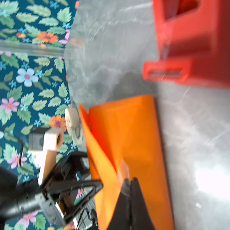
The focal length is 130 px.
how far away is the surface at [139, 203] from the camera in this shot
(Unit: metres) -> 0.070 metres
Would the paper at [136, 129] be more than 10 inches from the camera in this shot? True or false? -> false
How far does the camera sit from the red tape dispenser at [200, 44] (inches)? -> 3.3 inches
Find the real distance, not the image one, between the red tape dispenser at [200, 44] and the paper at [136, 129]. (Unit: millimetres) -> 109 millimetres
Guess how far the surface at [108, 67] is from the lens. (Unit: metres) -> 0.304 metres
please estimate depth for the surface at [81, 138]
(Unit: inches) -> 23.8 inches
